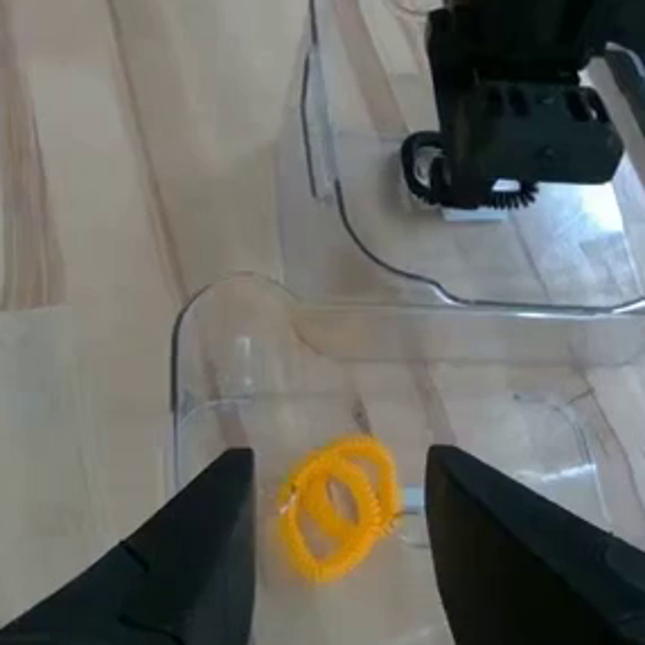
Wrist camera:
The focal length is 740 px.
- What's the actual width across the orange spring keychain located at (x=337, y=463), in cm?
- 6.8 centimetres or so.
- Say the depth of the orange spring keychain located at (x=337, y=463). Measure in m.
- I'd estimate 0.340 metres.
